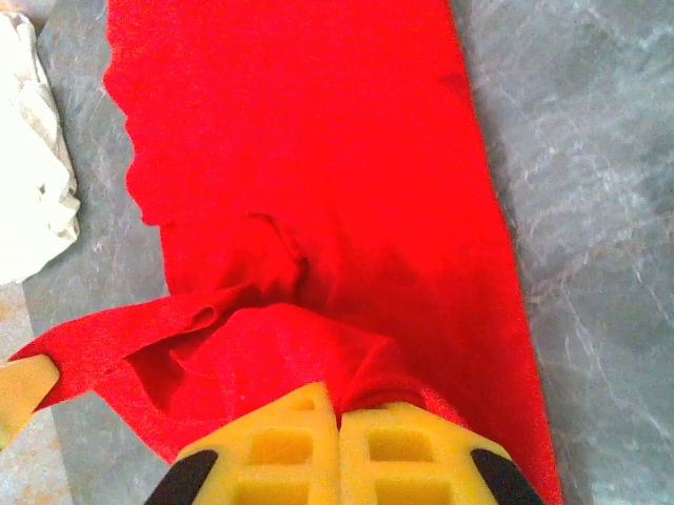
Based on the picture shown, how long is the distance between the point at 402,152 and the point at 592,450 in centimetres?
12.4

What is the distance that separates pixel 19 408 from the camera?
0.607 ft

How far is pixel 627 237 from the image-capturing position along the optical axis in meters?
0.124

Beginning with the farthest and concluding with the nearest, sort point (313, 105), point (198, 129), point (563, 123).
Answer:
point (198, 129)
point (313, 105)
point (563, 123)

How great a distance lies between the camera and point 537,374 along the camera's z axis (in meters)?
0.142

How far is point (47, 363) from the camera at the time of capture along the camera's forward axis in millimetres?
200

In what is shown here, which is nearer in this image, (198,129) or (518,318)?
(518,318)

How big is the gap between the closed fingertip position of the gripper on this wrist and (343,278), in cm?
8.6

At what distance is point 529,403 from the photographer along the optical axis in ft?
0.467

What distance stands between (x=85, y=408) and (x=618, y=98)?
560 mm

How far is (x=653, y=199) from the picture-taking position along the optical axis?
0.119 m

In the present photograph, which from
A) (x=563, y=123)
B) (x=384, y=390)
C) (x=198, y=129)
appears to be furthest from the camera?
(x=198, y=129)

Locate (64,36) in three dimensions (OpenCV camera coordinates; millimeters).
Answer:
(-244, -188, 360)

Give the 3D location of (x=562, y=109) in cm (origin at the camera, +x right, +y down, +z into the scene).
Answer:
(7.1, -4.4, 13.0)

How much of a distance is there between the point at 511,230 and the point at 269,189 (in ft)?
0.363

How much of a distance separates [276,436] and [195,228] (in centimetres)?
19.7

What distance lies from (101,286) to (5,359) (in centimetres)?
35.2

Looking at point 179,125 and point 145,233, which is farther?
point 145,233

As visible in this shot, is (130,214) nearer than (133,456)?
Yes

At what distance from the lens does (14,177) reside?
15.15 inches

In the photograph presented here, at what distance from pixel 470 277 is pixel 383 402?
82 millimetres

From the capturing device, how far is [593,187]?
128 mm

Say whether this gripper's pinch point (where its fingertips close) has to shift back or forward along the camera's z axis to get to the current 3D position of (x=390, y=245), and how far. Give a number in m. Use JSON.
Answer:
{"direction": "forward", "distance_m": 0.072}

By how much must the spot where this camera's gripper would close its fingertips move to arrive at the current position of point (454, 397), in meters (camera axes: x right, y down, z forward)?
(0.042, 0.021, 0.061)

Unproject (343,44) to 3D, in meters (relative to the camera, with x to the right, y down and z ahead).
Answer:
(0.001, -0.081, 0.163)

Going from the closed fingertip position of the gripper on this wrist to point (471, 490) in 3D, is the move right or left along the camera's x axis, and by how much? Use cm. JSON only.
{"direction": "right", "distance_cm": 1.7}

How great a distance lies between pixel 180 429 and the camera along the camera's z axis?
0.647ft
